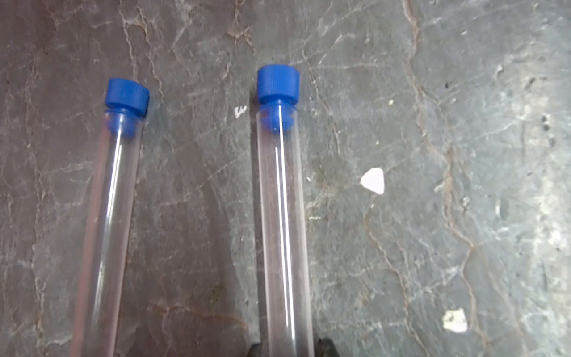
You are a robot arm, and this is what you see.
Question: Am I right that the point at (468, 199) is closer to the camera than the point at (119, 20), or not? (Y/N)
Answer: Y

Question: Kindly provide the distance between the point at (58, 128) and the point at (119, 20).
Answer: The distance separating the point at (58, 128) and the point at (119, 20) is roughly 5.8 cm.

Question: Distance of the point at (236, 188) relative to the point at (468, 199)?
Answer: The estimated distance from the point at (236, 188) to the point at (468, 199) is 8.3 cm.

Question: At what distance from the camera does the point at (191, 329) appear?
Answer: The distance between the lens and the point at (191, 329) is 11.4 cm.

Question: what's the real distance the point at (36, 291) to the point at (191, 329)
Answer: A string stretched from the point at (36, 291) to the point at (191, 329) would measure 7.8 cm.

